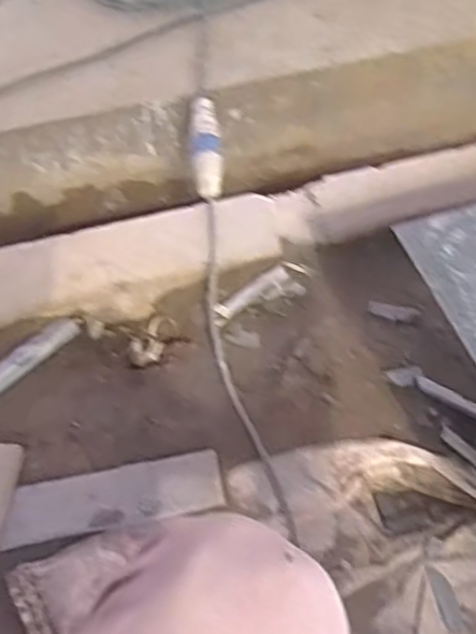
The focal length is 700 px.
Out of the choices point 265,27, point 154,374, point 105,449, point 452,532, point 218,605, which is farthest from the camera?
point 265,27

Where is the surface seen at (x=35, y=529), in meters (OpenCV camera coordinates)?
(-0.239, 0.251, 0.822)

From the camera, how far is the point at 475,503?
0.825m

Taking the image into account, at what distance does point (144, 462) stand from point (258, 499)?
14.9 cm

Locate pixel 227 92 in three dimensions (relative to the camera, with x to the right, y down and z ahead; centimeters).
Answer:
(-2.0, -41.9, 130.5)

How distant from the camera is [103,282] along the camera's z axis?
989mm

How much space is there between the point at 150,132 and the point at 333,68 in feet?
1.216

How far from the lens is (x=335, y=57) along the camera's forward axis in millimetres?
1345

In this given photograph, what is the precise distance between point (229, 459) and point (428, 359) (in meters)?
0.327

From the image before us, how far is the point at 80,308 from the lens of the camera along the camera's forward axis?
40.69 inches

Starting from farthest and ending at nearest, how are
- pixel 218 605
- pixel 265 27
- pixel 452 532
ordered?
1. pixel 265 27
2. pixel 452 532
3. pixel 218 605

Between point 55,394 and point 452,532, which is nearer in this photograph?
point 452,532

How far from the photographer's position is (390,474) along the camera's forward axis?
2.769 feet

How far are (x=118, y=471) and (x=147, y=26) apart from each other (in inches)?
37.12

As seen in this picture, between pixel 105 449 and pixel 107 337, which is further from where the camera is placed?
pixel 107 337

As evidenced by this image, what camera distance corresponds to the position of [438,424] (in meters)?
0.889

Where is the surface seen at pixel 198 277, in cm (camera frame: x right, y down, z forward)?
(-5.9, -5.8, 103.1)

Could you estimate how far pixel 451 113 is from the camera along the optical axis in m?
1.471

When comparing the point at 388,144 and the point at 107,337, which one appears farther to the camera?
the point at 388,144

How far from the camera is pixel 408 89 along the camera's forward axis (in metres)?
1.407

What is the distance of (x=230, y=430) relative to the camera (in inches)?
34.85

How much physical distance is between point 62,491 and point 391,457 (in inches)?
15.92

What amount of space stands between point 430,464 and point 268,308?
0.325 meters
